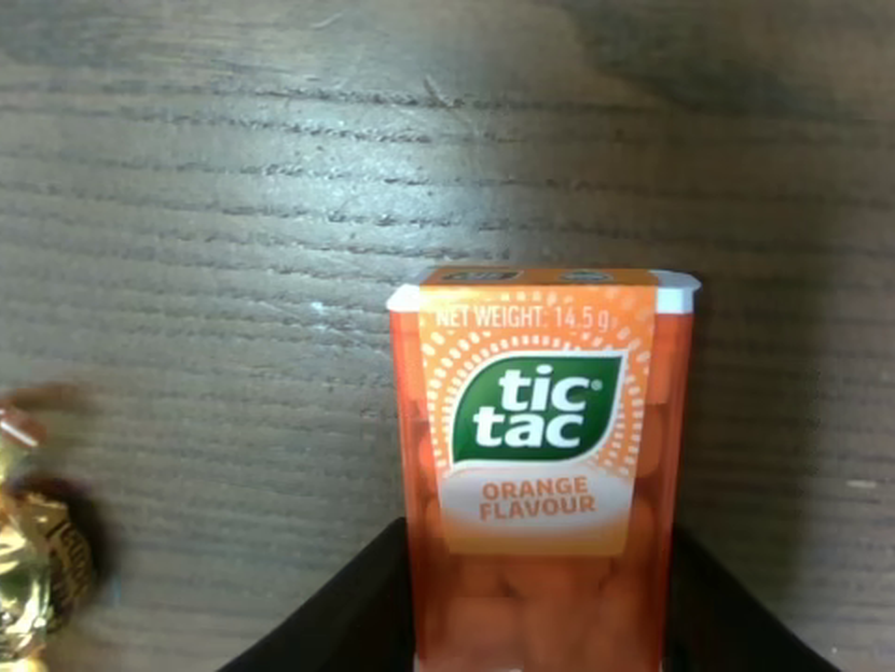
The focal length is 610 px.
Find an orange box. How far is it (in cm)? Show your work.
Pixel: (541, 351)
Edge pixels: (405, 469), (675, 469)
Size in pixels = 675 − 405 = 270 px
Physical size ≈ 3.5 cm
Depth = focal length × physical size / size in pixels = 610 × 3.5 / 270 = 7.9 cm
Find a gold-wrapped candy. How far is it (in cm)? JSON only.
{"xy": [19, 568], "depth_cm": 9.0}
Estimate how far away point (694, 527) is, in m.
0.094
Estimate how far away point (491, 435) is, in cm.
7.6
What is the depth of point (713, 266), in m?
0.084
